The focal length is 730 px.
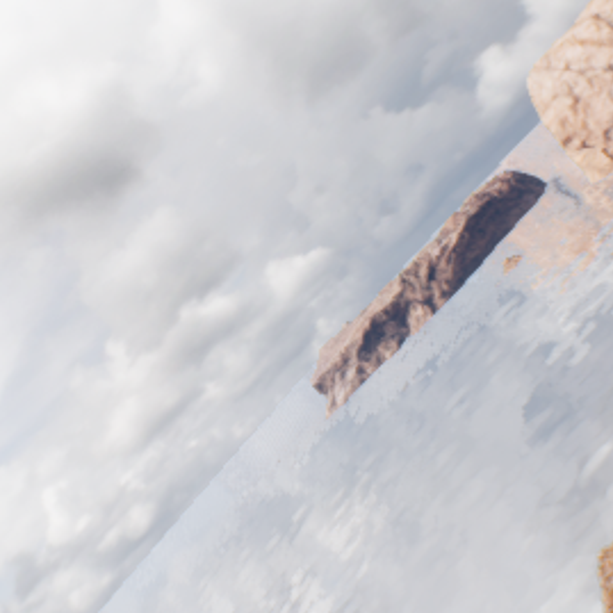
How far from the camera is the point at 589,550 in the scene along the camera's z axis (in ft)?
216

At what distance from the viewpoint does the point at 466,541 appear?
86734 mm

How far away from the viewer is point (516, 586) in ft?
232

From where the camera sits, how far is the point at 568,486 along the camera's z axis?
76.8 metres

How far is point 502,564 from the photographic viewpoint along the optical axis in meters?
76.0

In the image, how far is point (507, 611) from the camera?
6885 centimetres
